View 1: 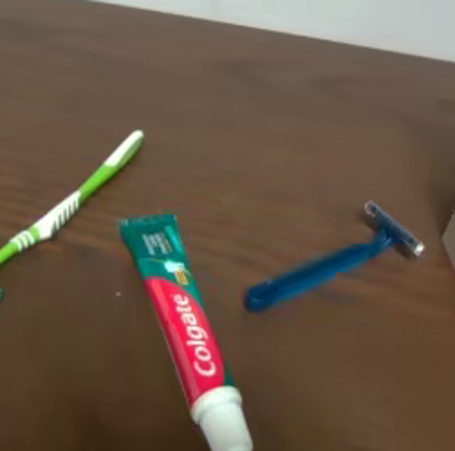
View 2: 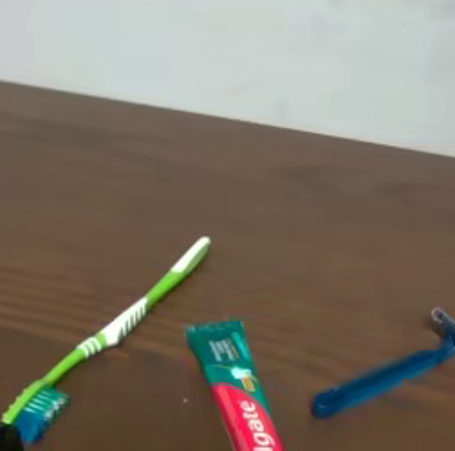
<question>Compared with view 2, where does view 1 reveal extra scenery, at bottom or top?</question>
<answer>Bottom</answer>
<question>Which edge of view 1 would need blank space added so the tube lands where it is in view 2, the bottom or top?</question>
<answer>Top</answer>
